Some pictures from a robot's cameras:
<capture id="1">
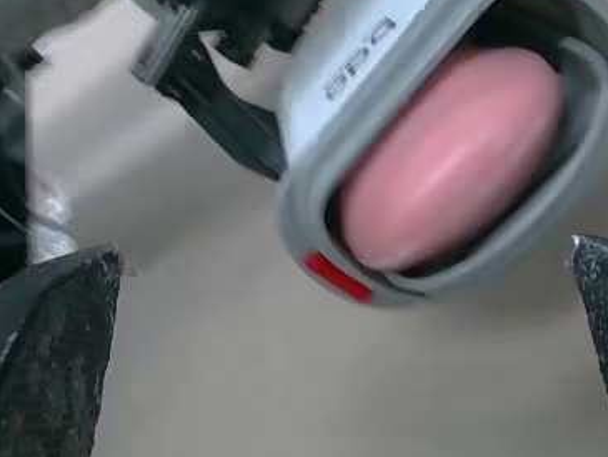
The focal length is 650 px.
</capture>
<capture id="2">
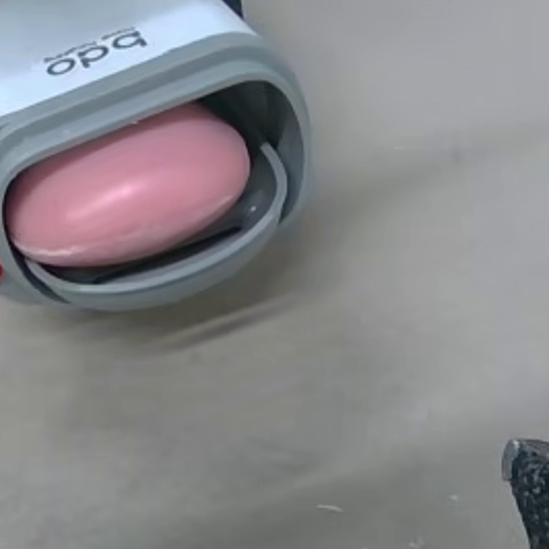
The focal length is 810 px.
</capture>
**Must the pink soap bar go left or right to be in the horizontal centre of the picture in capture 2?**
Right.

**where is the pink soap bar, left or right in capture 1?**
Right.

